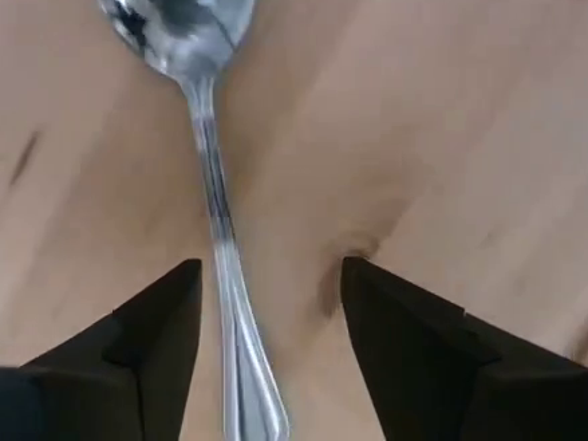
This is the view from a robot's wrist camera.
- the spoon at pixel 205,136 position wrt fingertips (mm; count right and up and forward as positive): (-18, +34, +16)
